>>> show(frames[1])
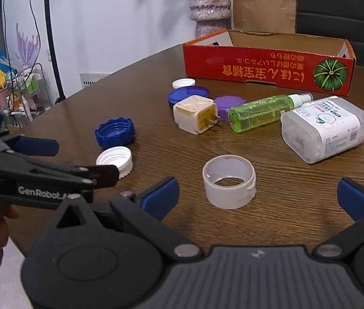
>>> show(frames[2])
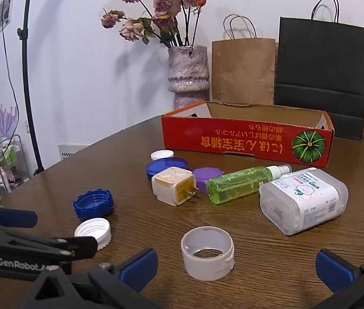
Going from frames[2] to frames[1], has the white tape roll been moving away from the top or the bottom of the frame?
the bottom

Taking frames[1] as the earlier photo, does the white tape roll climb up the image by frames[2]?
no

